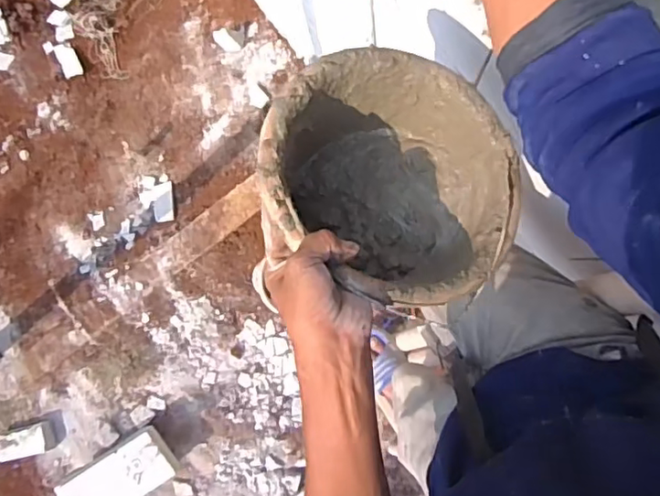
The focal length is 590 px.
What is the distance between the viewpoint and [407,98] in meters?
0.612

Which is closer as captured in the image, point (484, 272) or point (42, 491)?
point (484, 272)

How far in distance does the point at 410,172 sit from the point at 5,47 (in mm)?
2402

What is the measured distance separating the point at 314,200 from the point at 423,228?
0.405 ft

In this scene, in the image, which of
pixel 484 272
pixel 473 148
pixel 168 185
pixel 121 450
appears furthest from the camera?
pixel 168 185

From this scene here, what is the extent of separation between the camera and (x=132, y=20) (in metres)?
2.503

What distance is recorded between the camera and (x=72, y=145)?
239.8 centimetres

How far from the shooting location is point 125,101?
239.3cm

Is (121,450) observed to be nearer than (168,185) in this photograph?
Yes

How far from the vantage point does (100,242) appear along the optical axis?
2306 millimetres

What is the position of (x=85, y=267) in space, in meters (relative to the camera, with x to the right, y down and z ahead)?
(-0.949, 0.076, 2.289)

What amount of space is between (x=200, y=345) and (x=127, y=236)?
50.9 centimetres

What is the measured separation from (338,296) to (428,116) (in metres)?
0.247

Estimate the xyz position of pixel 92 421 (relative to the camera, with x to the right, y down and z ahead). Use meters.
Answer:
(-0.916, 0.669, 2.277)

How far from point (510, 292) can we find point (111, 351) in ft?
6.308

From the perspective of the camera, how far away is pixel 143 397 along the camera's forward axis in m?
2.281

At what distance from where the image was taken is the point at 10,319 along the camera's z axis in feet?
7.631

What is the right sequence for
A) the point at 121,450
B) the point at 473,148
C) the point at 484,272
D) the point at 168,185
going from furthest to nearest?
the point at 168,185 → the point at 121,450 → the point at 473,148 → the point at 484,272

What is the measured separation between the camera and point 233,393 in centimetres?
230.5

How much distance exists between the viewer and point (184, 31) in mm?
2445

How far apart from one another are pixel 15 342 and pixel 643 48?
2.497 meters

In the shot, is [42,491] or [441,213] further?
[42,491]

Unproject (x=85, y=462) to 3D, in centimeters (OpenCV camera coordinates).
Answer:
(-95.4, 83.6, 230.1)
